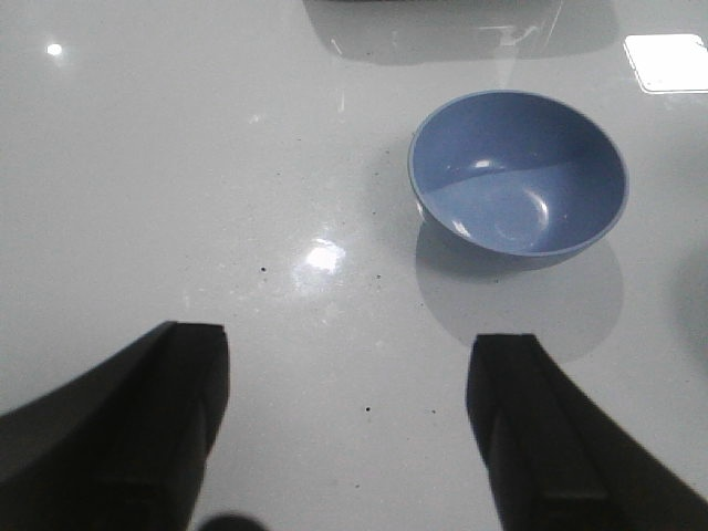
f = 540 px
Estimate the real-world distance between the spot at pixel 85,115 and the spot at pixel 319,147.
roughly 19.1 cm
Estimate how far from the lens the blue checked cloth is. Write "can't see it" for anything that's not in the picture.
can't see it
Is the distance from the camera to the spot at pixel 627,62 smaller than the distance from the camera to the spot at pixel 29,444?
no
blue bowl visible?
yes
